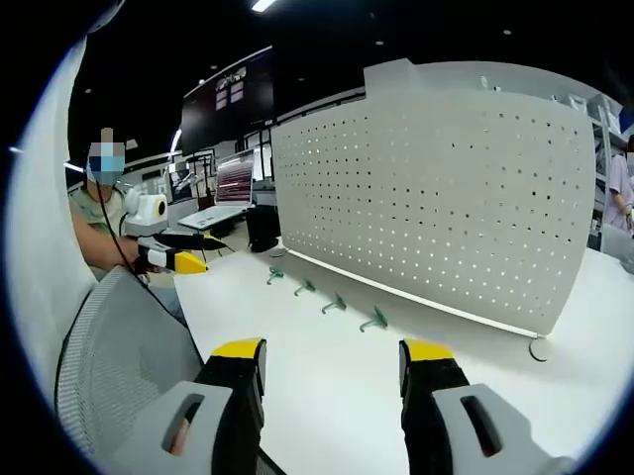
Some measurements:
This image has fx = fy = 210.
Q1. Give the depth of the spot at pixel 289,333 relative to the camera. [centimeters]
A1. 31.3

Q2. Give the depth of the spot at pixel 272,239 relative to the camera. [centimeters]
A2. 71.6

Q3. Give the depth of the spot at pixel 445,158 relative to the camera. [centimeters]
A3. 25.7

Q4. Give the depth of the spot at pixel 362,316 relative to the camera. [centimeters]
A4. 34.7

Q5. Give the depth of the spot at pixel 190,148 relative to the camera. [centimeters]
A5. 77.9

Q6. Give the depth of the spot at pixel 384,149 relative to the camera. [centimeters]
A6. 32.2

